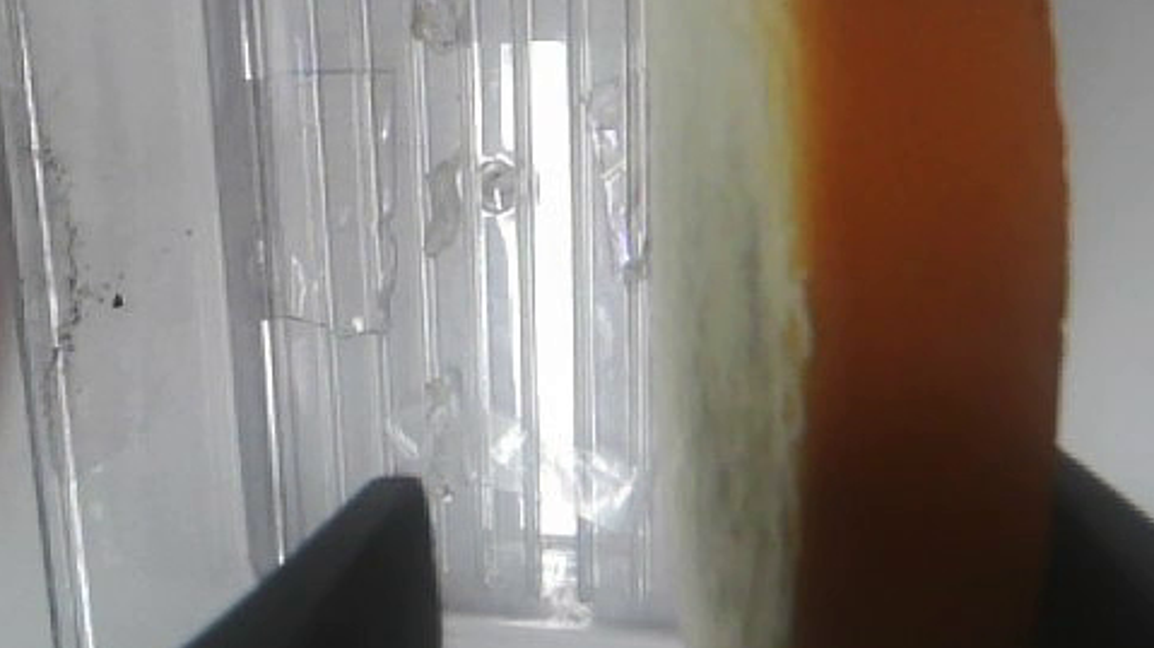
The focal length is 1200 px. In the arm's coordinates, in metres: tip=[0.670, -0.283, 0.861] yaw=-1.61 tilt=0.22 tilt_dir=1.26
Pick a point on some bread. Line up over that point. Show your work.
Bread: at (861, 177)
Going straight down, the gripper lands at: (804, 217)
Offset right in the image ≈ 0.015 m
Offset up in the image ≈ 0.044 m
Image right, in the arm's axes = (cos(yaw), sin(yaw)) = (cos(-1.61), sin(-1.61)) = (-0.039, -0.999)
Image up, in the arm's axes = (-sin(yaw), cos(yaw)) = (0.999, -0.039)
Move = offset right · image right + offset up · image up = 0.015 · (-0.039, -0.999) + 0.044 · (0.999, -0.039) = (0.043, -0.017) m
New position = tip + move = (0.670, -0.283) + (0.043, -0.017) = (0.713, -0.300) m
Length of the move = √(0.043² + (-0.017)²) = 0.046 m
Lined up to begin with (within 0.02 m)? 0.046 ≥ 0.02, so no
